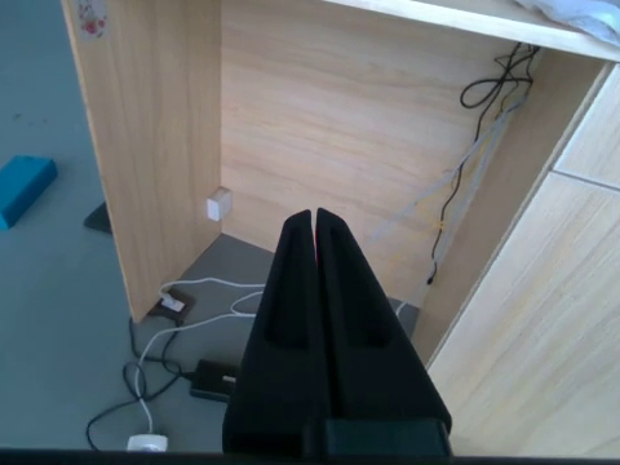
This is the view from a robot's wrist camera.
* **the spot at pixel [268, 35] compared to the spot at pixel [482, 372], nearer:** spot at pixel [482, 372]
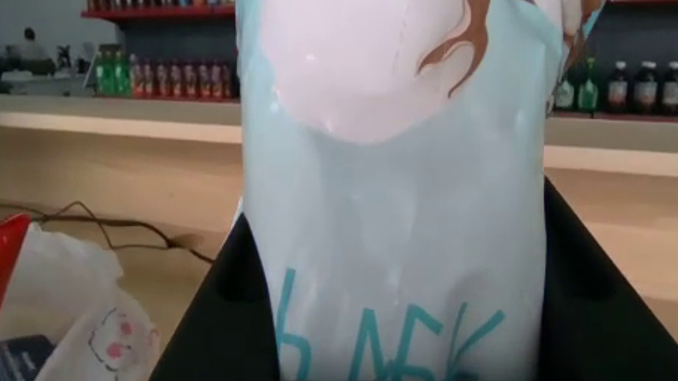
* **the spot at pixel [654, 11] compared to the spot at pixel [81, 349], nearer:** spot at pixel [81, 349]
